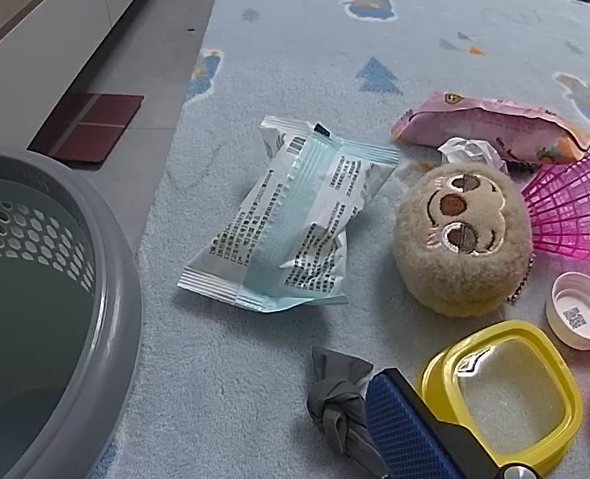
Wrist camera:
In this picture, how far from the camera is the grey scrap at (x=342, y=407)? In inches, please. approximately 6.8 inches
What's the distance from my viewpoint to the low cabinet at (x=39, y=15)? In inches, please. approximately 26.0 inches
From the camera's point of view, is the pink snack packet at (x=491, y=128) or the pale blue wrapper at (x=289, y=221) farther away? the pink snack packet
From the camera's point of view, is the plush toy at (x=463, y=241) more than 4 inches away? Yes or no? yes
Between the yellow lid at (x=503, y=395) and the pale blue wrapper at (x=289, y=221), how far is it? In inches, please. approximately 4.8 inches
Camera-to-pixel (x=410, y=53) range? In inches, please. approximately 15.5 inches
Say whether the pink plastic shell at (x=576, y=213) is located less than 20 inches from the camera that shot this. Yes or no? yes
